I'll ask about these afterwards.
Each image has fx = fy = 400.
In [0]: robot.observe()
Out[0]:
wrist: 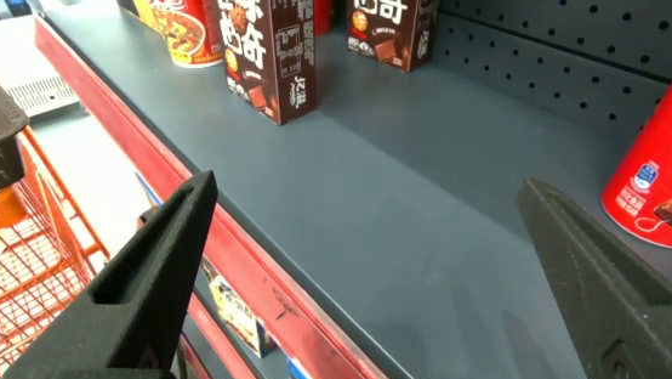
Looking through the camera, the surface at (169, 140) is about 36 centimetres away.
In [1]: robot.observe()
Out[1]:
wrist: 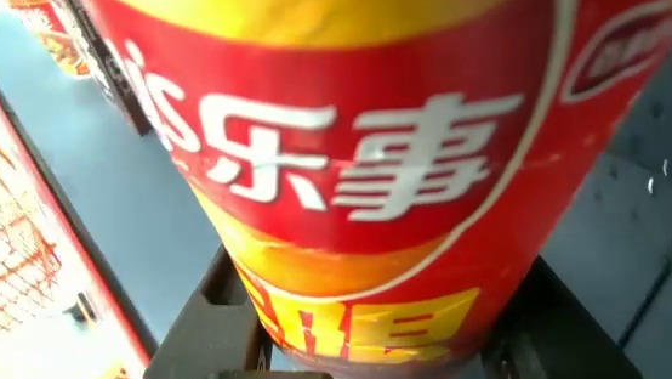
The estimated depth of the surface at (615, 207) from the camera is 29 centimetres.
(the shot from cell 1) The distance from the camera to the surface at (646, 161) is 26 centimetres.
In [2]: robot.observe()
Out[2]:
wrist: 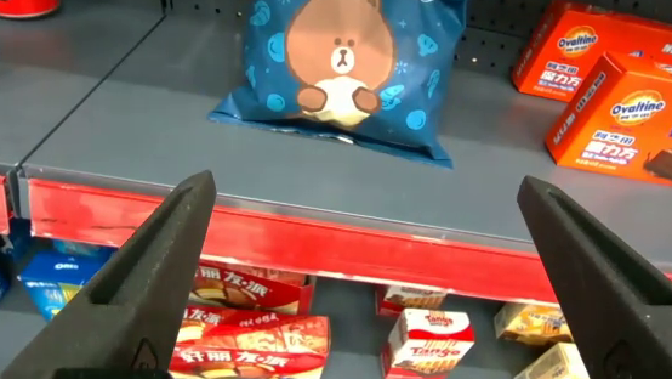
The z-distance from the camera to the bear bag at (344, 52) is 31 centimetres.
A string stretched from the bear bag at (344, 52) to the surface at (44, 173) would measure 23 centimetres.
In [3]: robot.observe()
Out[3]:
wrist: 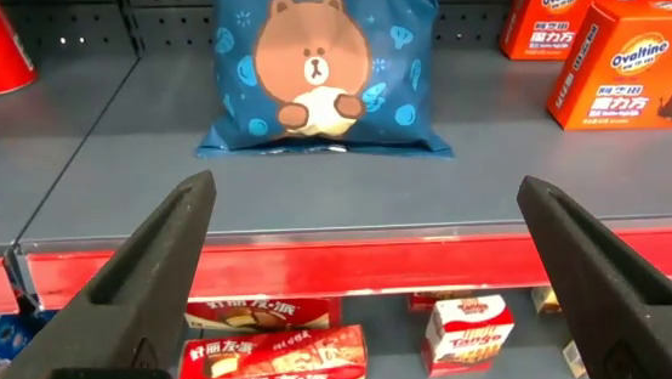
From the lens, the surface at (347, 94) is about 31 centimetres away.
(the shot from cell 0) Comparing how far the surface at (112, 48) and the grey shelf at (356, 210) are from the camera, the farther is the surface at (112, 48).
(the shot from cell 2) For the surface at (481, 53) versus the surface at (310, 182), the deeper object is the surface at (481, 53).
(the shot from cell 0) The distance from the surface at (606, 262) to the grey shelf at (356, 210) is 21 centimetres.
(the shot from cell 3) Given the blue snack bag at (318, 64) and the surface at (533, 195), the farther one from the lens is the blue snack bag at (318, 64).
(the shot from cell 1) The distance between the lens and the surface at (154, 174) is 39 centimetres.
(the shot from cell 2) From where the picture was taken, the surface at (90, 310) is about 7 centimetres away.
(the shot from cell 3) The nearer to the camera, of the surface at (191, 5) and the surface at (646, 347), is the surface at (646, 347).
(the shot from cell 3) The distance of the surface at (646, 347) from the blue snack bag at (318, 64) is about 27 centimetres.
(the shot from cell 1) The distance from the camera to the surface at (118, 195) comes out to 38 centimetres.
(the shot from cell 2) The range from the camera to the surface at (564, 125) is 38 centimetres.
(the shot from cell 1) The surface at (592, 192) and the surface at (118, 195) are 40 centimetres apart.
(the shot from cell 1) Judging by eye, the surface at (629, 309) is 26 centimetres from the camera.
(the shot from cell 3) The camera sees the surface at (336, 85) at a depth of 31 centimetres.
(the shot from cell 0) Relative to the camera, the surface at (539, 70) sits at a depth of 39 centimetres.
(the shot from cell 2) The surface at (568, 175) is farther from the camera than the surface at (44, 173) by 10 centimetres.
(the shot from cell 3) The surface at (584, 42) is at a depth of 33 centimetres.
